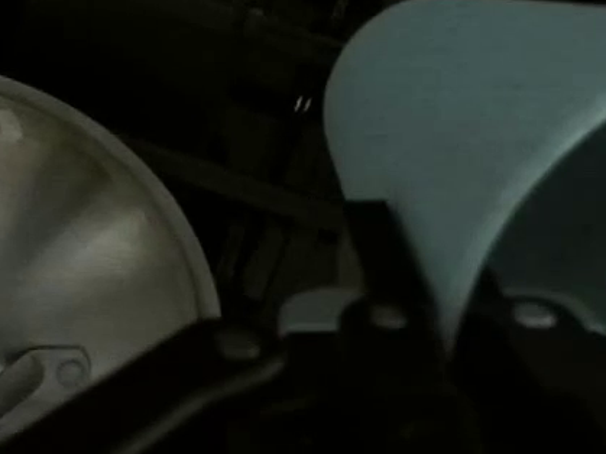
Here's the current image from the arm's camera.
[INFO] lens-to-pixel (454, 23) distance: 0.20 meters
[INFO] farther item, pixel (428, 75) vs pixel (64, 252): pixel (64, 252)
[INFO] estimated depth of pixel (333, 187): 0.36 meters
[INFO] estimated depth of pixel (511, 48): 0.17 meters
[INFO] pixel (456, 159) distance from viewpoint: 0.15 meters
